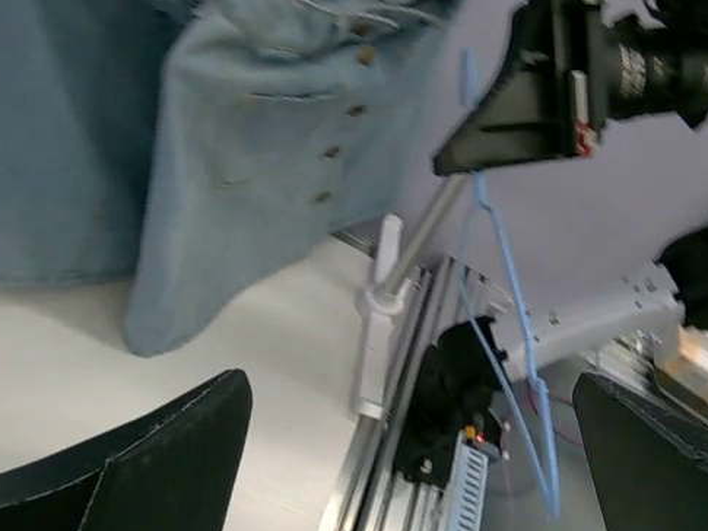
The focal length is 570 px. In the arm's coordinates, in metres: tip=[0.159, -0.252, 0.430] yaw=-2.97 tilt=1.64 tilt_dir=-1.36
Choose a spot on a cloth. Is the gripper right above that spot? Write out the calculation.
Cloth: at (184, 120)
Where the gripper would land: below the picture
Error right in the picture: about -0.119 m
Error up in the picture: about 0.296 m
Picture right, in the arm's axes = (cos(yaw), sin(yaw)) = (cos(-2.97), sin(-2.97)) = (-0.985, -0.171)
Picture up, in the arm's axes = (-sin(yaw), cos(yaw)) = (0.171, -0.985)
Move = error right * picture right + error up * picture up = -0.119 * (-0.985, -0.171) + 0.296 * (0.171, -0.985) = (0.168, -0.271) m
Target = tip + move = (0.159, -0.252) + (0.168, -0.271) = (0.327, -0.523) m
Length of the move = sqrt(0.168^2 + (-0.271)^2) = 0.319 m
Lined up (within 0.02 m)? 0.319 >= 0.02, so no
